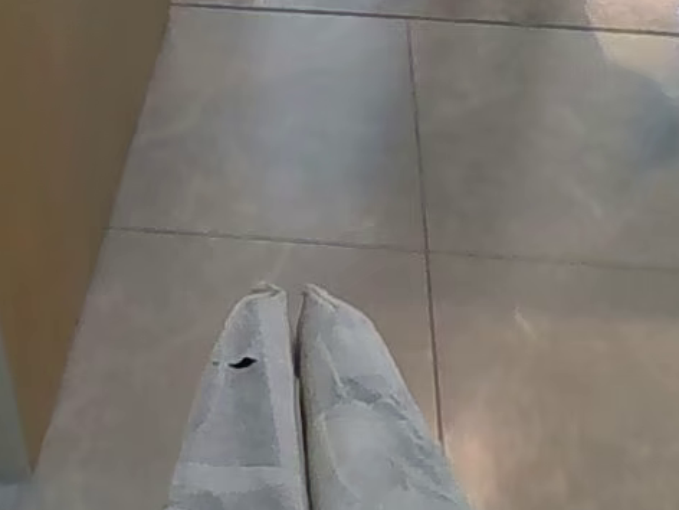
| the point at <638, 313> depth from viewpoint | 118.6cm |
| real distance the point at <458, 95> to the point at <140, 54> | 50.2cm |
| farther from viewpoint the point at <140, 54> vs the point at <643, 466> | the point at <140, 54> |
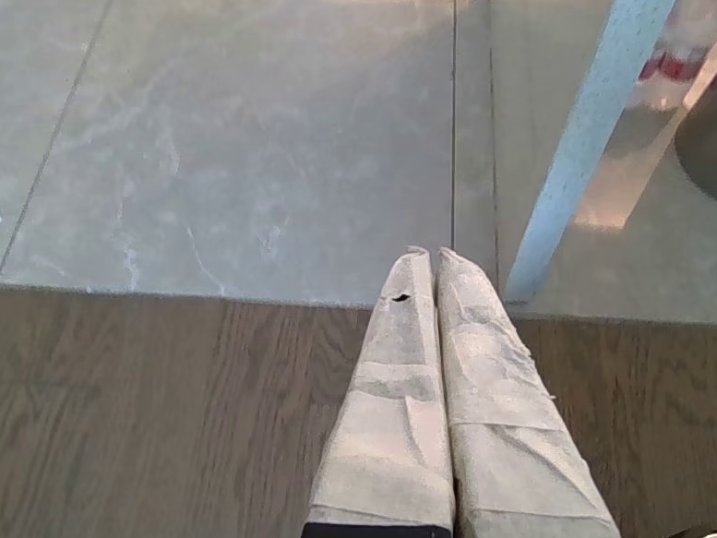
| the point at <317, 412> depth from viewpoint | 74.7cm |
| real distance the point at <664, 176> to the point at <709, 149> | 7.0cm |
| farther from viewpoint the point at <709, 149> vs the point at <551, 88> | the point at <709, 149> |
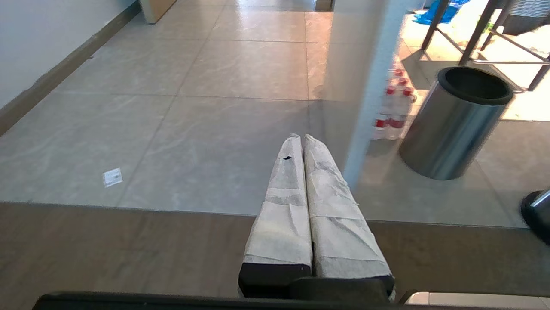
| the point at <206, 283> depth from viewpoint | 74.7cm |
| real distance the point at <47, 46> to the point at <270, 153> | 123.9cm |
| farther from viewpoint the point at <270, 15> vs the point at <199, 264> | the point at <270, 15> |
